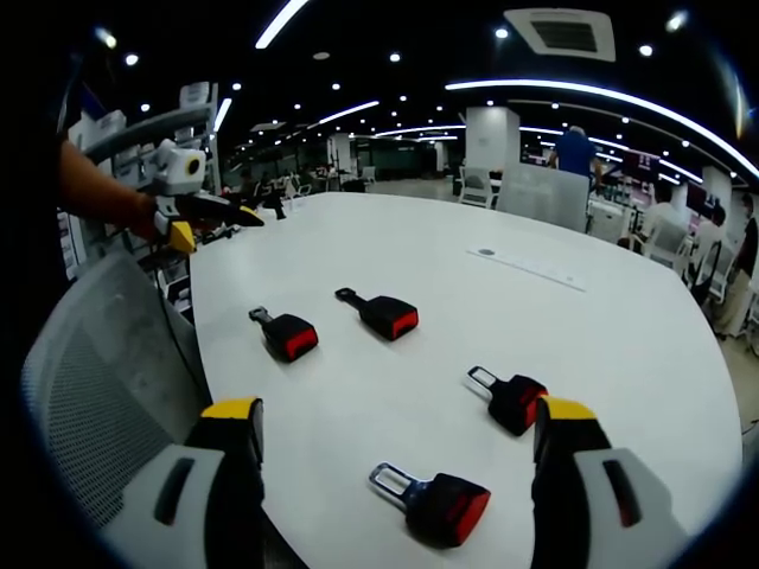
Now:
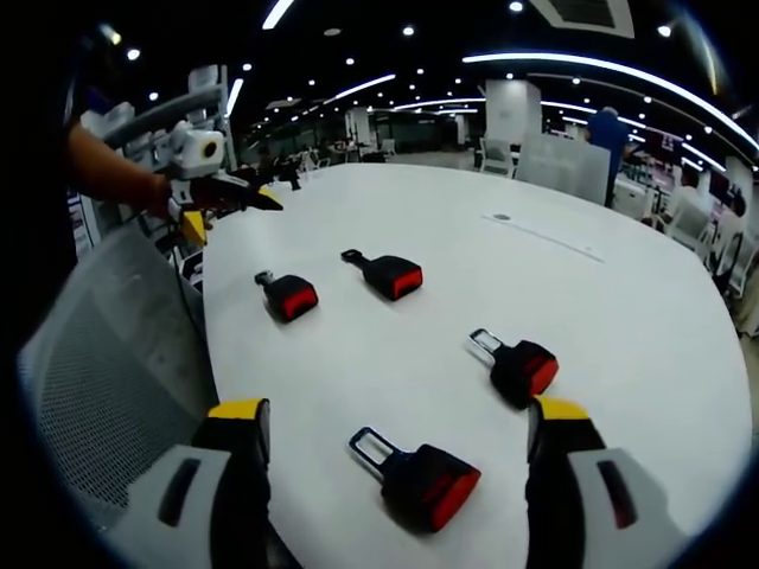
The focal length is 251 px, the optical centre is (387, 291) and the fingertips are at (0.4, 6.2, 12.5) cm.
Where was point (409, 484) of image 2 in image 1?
[429, 508]
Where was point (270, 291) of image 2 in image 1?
[269, 330]
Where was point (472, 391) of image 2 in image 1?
[473, 424]
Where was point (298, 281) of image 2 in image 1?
[297, 321]
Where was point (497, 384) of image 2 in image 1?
[496, 416]
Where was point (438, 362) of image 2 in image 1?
[440, 398]
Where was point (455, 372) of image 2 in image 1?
[456, 408]
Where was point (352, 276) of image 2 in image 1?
[349, 316]
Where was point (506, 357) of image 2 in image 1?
[502, 391]
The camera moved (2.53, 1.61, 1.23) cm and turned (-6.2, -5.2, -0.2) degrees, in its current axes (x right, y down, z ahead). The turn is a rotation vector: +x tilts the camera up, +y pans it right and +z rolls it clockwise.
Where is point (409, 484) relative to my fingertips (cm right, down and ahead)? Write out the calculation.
In image 1: (429, 508)
Lens distortion: too large to triangulate
Estimated depth: about 11.0 cm
Right of the camera: about 1.2 cm
Down from the camera: about 10.9 cm
From the fingertips = (right, down, depth) - fingertips = (1.2, 10.9, 11.0) - (0.4, 6.2, 12.5) = (0.8, 4.7, -1.5) cm
Between the fingers? no
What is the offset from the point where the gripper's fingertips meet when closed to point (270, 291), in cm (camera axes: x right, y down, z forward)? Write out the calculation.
In image 1: (269, 330)
Lens distortion: small
With the camera's turn undone = (269, 330) rotated by (6.2, 5.2, 0.2) degrees = (297, 301)
Shift in x = 297 - 270 = 27 px
Pixels from centre = 297 - 387 = -90 px
Depth = (focal length * move right - pixels from centre * move ahead) / shift = (251 * 2.53 - (-90) * 1.23) / 27 = (635.03 - (-110.7)) / 27 = 745.73 / 27 = 27.6 cm
Right of the camera: about -13.9 cm
Down from the camera: about 0.0 cm
From the fingertips = (right, down, depth) - fingertips = (-13.9, 0.0, 27.6) - (0.4, 6.2, 12.5) = (-14.3, -6.2, 15.1) cm
Between the fingers? no
